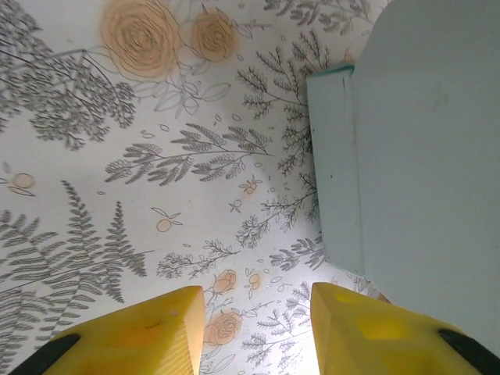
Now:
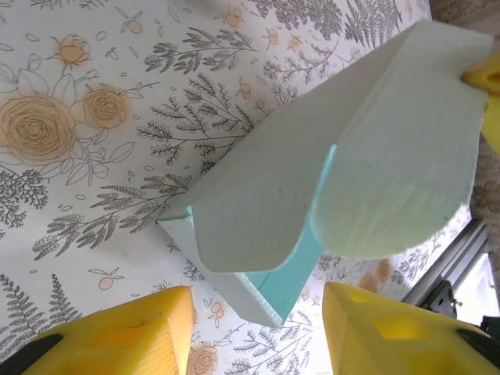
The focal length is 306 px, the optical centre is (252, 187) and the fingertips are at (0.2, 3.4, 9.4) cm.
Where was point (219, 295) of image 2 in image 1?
[260, 268]
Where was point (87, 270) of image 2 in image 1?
[150, 207]
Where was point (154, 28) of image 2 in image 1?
out of view
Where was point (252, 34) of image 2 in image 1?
[372, 3]
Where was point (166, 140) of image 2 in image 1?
[260, 92]
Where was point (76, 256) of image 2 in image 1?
[144, 189]
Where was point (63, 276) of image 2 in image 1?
[127, 207]
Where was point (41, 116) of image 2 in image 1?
[150, 26]
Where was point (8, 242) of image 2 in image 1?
[86, 155]
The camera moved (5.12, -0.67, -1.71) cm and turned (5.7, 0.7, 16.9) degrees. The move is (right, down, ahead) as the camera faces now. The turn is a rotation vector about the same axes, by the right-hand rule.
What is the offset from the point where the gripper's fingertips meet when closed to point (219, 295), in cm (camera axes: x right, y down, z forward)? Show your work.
Match in image 1: (260, 268)
Lens distortion: small
Without the rotation = (260, 268) rotated by (-5.7, -0.7, -16.9) degrees = (285, 296)
Parallax in x = 285 - 219 = 66 px
Pixels from centre = 285 - 252 = 33 px
Depth = (focal length · move right - pixels from centre · move ahead) / parallax = (306 · 5.12 - 33 · (-1.71)) / 66 = (1566.72 - (-56.43)) / 66 = 1623.15 / 66 = 24.6 cm
Right of the camera = (x - centre x) · depth / focal length = (219 - 252) · 24.6 / 306 = -2.7 cm
Down from the camera = (y - centre y) · depth / focal length = (295 - 187) · 24.6 / 306 = 8.7 cm
From the fingertips = (right, down, depth) - fingertips = (-2.7, 8.7, 24.6) - (0.2, 3.4, 9.4) = (-2.9, 5.3, 15.2) cm
Is that point where the fingertips would close? no
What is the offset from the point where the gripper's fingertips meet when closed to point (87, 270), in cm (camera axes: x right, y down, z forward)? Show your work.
Match in image 1: (150, 207)
Lens distortion: small
Without the rotation = (150, 207) rotated by (-5.7, -0.7, -16.9) degrees = (159, 268)
Parallax in x = 159 - 87 = 72 px
Pixels from centre = 159 - 252 = -93 px
Depth = (focal length · move right - pixels from centre · move ahead) / parallax = (306 · 5.12 - (-93) · (-1.71)) / 72 = (1566.72 - 159.03) / 72 = 1407.69 / 72 = 19.6 cm
Right of the camera ≈ -10.8 cm
Down from the camera ≈ 5.4 cm
From the fingertips = (right, down, depth) - fingertips = (-10.8, 5.4, 19.6) - (0.2, 3.4, 9.4) = (-11.0, 2.0, 10.2) cm
Is that point where the fingertips would close? no
